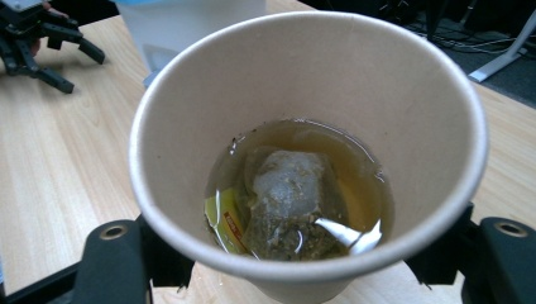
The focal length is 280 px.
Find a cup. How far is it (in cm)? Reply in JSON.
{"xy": [335, 69], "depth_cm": 10.3}
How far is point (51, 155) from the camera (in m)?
0.335
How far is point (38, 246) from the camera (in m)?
0.262
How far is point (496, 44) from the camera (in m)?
1.688
